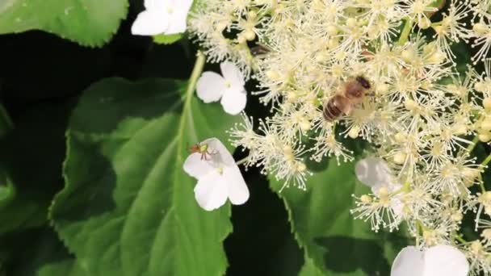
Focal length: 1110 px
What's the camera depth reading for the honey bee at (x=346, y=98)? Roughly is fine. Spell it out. twenty-five centimetres
